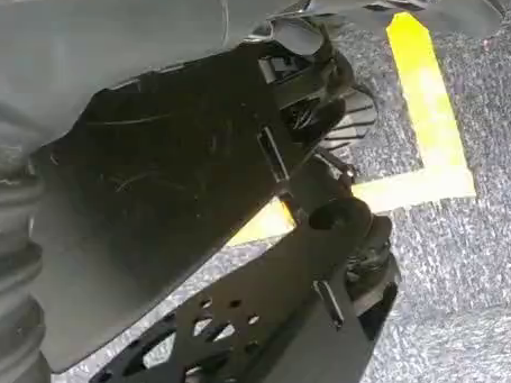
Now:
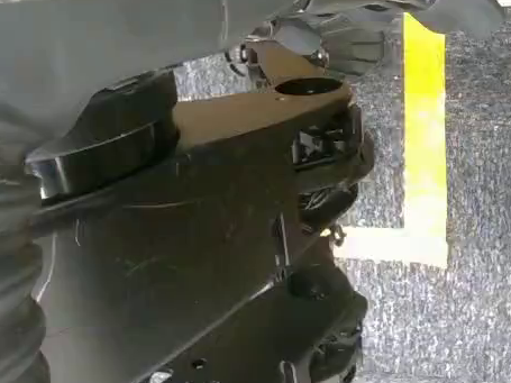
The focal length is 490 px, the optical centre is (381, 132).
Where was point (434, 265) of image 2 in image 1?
[463, 196]
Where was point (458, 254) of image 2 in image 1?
[484, 179]
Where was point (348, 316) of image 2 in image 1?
[372, 232]
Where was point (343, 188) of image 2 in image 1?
[325, 99]
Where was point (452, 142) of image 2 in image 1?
[446, 69]
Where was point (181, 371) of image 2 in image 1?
[220, 312]
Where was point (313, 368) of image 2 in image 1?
[350, 287]
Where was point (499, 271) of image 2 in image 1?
out of view
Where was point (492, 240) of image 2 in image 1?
out of view
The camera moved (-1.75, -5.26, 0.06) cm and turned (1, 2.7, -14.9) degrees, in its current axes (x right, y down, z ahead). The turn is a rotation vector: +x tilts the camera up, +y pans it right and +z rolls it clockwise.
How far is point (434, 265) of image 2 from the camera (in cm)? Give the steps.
In image 1: (463, 196)
Lens distortion: small
Without the rotation = (463, 196) rotated by (-1, -2.7, 14.9) degrees = (420, 220)
Parallax in y = 220 - 265 = -45 px
Pixels from centre = 220 - 132 = 88 px
Depth = (focal length × move down - pixels from centre × move ahead) / parallax = (490 × (-5.26) - 88 × 0.06) / (-45) = (-2577.4 - 5.28) / (-45) = -2582.68 / (-45) = 57.4 cm
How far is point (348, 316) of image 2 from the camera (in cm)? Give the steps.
In image 1: (372, 232)
Lens distortion: small
Without the rotation = (372, 232) rotated by (-1, -2.7, 14.9) degrees = (322, 232)
Parallax in y = 232 - 316 = -84 px
Pixels from centre = 232 - 132 = 100 px
Depth = (focal length × move down - pixels from centre × move ahead) / parallax = (490 × (-5.26) - 100 × 0.06) / (-84) = (-2577.4 - 6) / (-84) = -2583.4 / (-84) = 30.8 cm
